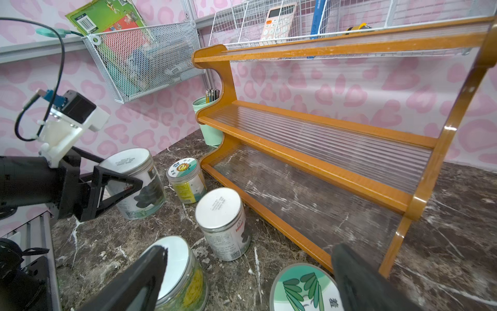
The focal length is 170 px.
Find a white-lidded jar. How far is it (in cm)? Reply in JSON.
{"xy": [220, 212], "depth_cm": 30.0}
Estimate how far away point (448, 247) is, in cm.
28.4
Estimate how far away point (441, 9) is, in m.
0.347
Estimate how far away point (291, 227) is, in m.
0.338
